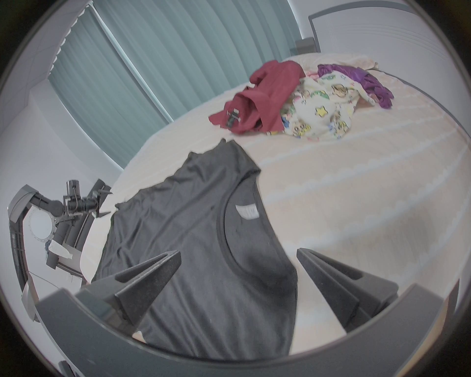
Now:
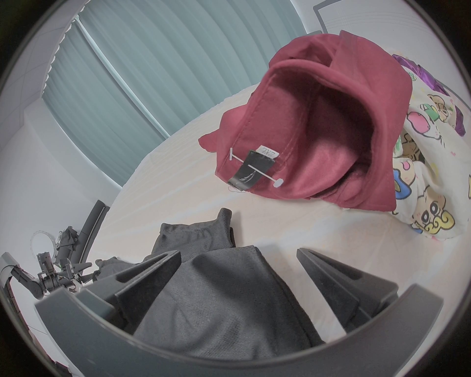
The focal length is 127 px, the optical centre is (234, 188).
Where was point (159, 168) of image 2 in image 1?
[173, 139]
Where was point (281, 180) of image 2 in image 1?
[240, 118]
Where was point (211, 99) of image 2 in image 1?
[212, 90]
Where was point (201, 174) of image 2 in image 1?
[210, 134]
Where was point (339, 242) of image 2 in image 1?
[263, 141]
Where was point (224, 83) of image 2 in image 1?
[225, 77]
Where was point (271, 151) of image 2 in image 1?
[237, 110]
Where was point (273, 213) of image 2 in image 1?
[242, 138]
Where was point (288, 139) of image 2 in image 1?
[240, 107]
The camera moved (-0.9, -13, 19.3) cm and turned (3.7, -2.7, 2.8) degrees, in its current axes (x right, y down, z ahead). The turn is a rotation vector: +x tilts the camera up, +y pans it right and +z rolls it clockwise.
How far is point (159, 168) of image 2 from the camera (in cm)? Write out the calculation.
In image 1: (173, 139)
Lens distortion: too large to triangulate
Depth: about 47.9 cm
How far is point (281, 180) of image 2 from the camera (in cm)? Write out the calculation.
In image 1: (240, 118)
Lens distortion: too large to triangulate
Depth: about 6.9 cm
